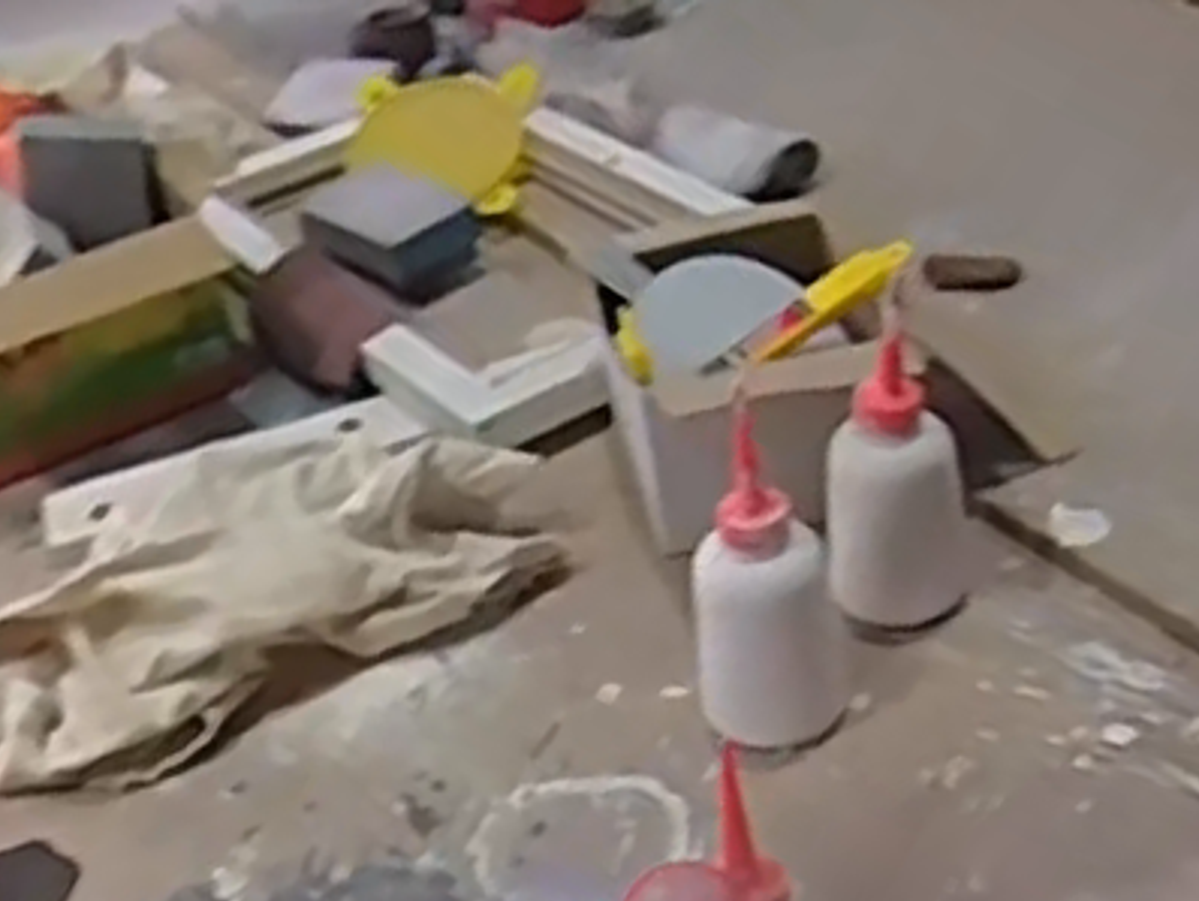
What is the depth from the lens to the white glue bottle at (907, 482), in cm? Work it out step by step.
Opposite edges: (889, 291), (905, 633)
True span parallel to the image plane ≈ 15.6 cm
Apparent span = √((905 - 889)² + (633 - 291)²) = 342 px
Focal length ≈ 1860 px
Distance from the camera = focal length · true span / apparent span = 1860 · 15.6 / 342 = 84.8 cm
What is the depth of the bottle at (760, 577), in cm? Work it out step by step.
Opposite edges: (743, 405), (771, 750)
True span parallel to the image plane ≈ 15.0 cm
Apparent span = √((771 - 743)² + (750 - 405)²) = 346 px
Distance from the camera = focal length · true span / apparent span = 1860 · 15.0 / 346 = 80.6 cm
